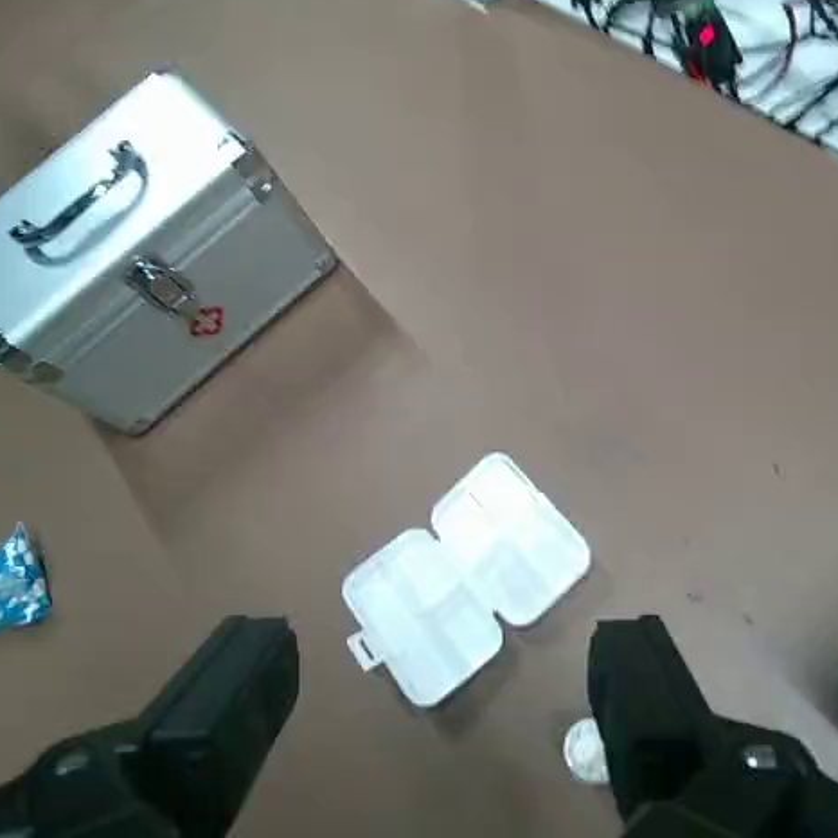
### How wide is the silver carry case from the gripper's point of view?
24.4 cm

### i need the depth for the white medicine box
48.0 cm

